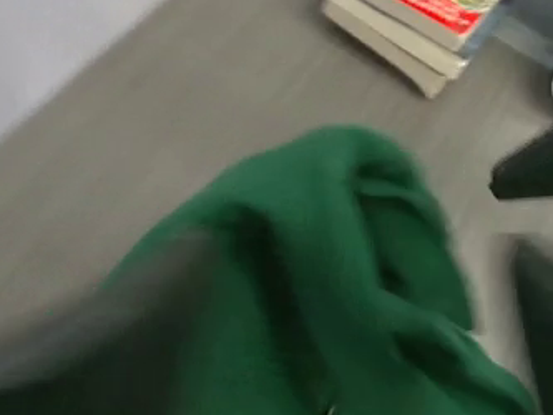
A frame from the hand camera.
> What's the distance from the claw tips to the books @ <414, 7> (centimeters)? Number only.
44.0
